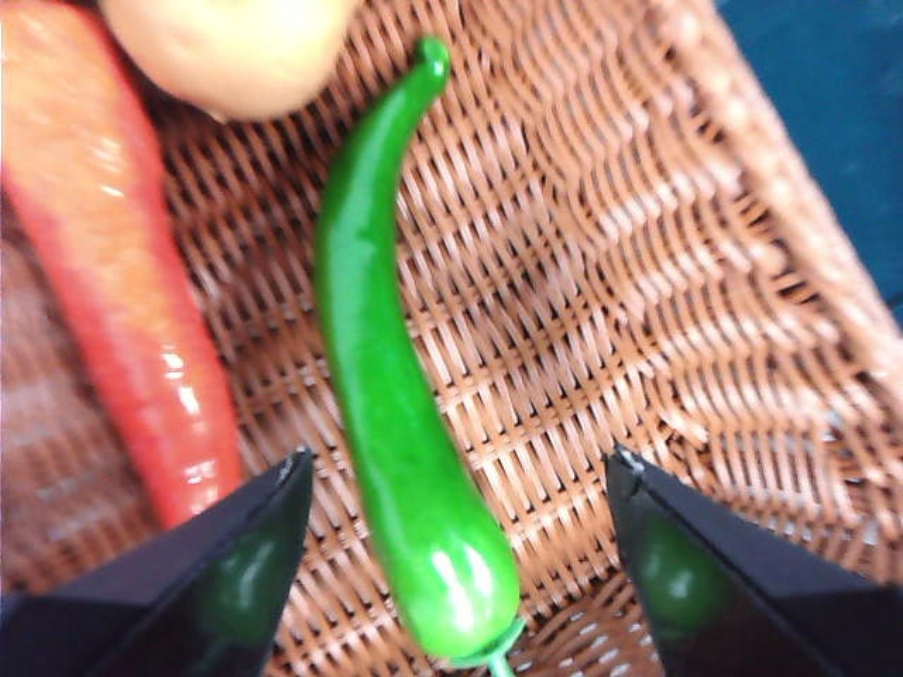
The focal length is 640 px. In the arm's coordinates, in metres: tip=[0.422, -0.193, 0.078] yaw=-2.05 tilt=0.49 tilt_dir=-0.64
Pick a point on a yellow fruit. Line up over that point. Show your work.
Yellow fruit: at (233, 48)
Where the gripper would land: (454, 462)
Offset right in the picture: about -0.051 m
Offset up in the picture: about 0.096 m
Picture right, in the arm's axes = (cos(yaw), sin(yaw)) = (cos(-2.05), sin(-2.05)) = (-0.461, -0.887)
Picture up, in the arm's axes = (-sin(yaw), cos(yaw)) = (0.887, -0.461)
Move = offset right * picture right + offset up * picture up = -0.051 * (-0.461, -0.887) + 0.096 * (0.887, -0.461) = (0.109, 0.001) m
Target = tip + move = (0.422, -0.193) + (0.109, 0.001) = (0.531, -0.192) m
Length of the move = sqrt(0.109^2 + 0.001^2) = 0.109 m
Lined up already (within 0.02 m)? 0.109 >= 0.02, so no
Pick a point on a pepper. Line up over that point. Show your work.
Pepper: at (388, 409)
Where the gripper would land: (454, 462)
Offset right in the picture: about -0.015 m
Offset up in the picture: about 0.012 m
Picture right, in the arm's axes = (cos(yaw), sin(yaw)) = (cos(-2.05), sin(-2.05)) = (-0.461, -0.887)
Picture up, in the arm's axes = (-sin(yaw), cos(yaw)) = (0.887, -0.461)
Move = offset right * picture right + offset up * picture up = -0.015 * (-0.461, -0.887) + 0.012 * (0.887, -0.461) = (0.018, 0.008) m
Target = tip + move = (0.422, -0.193) + (0.018, 0.008) = (0.440, -0.185) m
Length of the move = sqrt(0.018^2 + 0.008^2) = 0.01970 m
Lined up already (within 0.02 m)? 0.01970 < 0.02, so yes
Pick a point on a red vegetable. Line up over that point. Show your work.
Red vegetable: at (120, 282)
Where the gripper would land: (454, 462)
Offset right in the picture: about -0.078 m
Offset up in the picture: about 0.043 m
Picture right, in the arm's axes = (cos(yaw), sin(yaw)) = (cos(-2.05), sin(-2.05)) = (-0.461, -0.887)
Picture up, in the arm's axes = (-sin(yaw), cos(yaw)) = (0.887, -0.461)
Move = offset right * picture right + offset up * picture up = -0.078 * (-0.461, -0.887) + 0.043 * (0.887, -0.461) = (0.074, 0.049) m
Target = tip + move = (0.422, -0.193) + (0.074, 0.049) = (0.496, -0.144) m
Length of the move = sqrt(0.074^2 + 0.049^2) = 0.089 m
Lined up already (within 0.02 m)? 0.089 >= 0.02, so no
